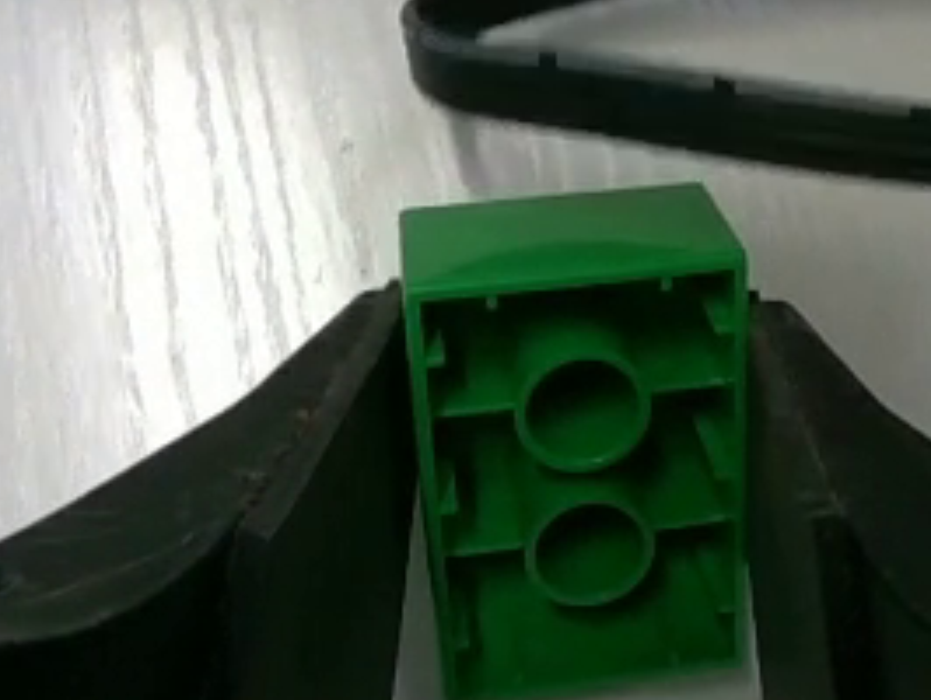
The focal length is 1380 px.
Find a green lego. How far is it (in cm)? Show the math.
Position in the image: (579, 320)
Endpoints: (567, 198), (608, 683)
Size in pixels = sqrt((608 - 567)^2 + (683 - 198)^2) = 487 px
Physical size ≈ 4.9 cm
Depth = focal length * physical size / size in pixels = 1380 * 4.9 / 487 = 13.9 cm
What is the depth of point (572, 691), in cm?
13.7
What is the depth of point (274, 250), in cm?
15.3
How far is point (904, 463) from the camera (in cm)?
9.8
